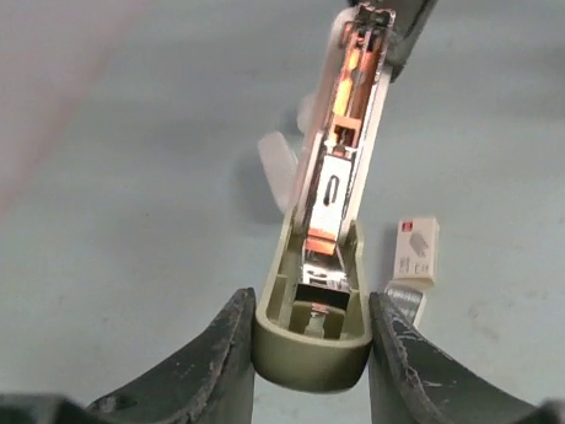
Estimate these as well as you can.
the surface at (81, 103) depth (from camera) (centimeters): 77
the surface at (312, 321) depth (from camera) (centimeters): 13
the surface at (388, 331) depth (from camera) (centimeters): 11
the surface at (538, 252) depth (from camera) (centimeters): 38
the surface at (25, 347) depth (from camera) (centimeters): 55
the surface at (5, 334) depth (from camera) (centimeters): 57
